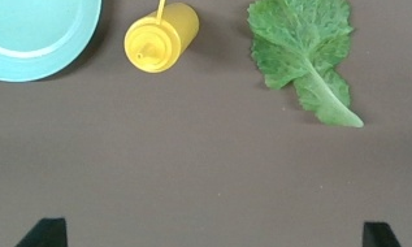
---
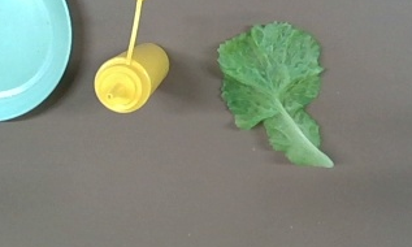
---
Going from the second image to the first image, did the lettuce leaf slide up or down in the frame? Up.
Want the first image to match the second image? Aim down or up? Up.
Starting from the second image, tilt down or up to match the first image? Down.
